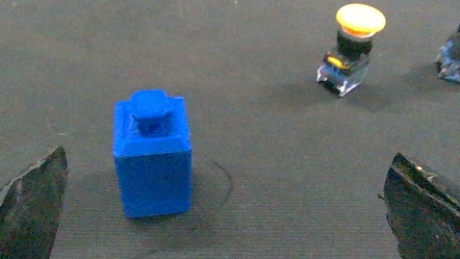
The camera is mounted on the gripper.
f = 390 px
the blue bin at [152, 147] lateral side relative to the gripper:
Left
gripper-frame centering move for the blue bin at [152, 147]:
Left by 0.031 meters; down by 0.077 meters
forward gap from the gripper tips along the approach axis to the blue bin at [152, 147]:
0.101 meters
